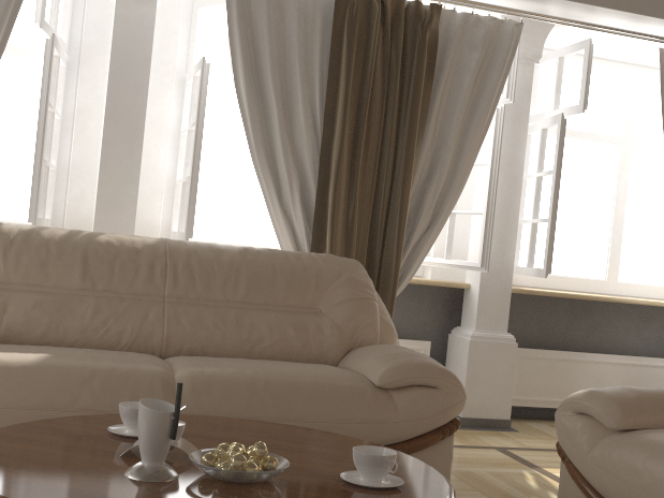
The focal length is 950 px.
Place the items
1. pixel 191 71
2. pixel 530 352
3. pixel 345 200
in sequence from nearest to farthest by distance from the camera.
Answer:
pixel 345 200, pixel 191 71, pixel 530 352

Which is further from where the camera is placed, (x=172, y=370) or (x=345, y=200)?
(x=345, y=200)

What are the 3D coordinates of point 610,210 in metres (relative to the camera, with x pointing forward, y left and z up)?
(6.11, -1.80, 0.25)

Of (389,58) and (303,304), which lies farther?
(389,58)

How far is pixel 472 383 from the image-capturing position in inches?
208

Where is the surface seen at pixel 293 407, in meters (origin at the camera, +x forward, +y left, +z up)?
(3.25, 0.13, -0.54)

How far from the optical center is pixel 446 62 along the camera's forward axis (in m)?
4.84

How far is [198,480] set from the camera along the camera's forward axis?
208 centimetres

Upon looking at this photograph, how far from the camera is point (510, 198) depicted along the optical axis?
5.37m

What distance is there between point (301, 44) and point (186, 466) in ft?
9.42

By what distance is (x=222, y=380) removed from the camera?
10.6ft

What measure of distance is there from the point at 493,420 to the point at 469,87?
6.09 ft

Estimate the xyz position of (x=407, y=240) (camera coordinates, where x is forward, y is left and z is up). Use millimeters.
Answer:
(4837, -383, 41)

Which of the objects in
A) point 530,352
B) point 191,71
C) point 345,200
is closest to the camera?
point 345,200

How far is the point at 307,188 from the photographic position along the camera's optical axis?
472 cm

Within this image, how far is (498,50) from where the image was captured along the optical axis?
16.2 ft

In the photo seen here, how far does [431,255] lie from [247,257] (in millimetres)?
1958

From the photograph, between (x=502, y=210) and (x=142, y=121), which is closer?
(x=142, y=121)

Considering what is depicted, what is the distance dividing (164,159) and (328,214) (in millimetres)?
1140

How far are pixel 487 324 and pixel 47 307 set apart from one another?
2.66 metres

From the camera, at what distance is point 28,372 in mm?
3049

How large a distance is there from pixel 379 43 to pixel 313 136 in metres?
0.56

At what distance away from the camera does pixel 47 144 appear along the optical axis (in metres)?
4.81
